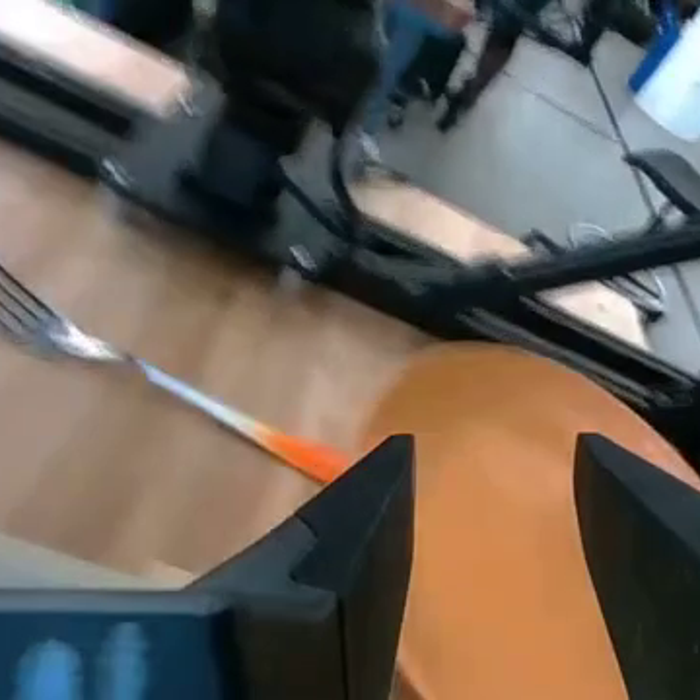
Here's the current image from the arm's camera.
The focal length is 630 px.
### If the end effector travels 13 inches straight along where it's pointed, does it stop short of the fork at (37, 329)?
no

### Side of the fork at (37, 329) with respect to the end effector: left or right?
left

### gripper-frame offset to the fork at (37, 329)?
left by 7.5 inches, down by 1.1 inches, forward by 6.5 inches

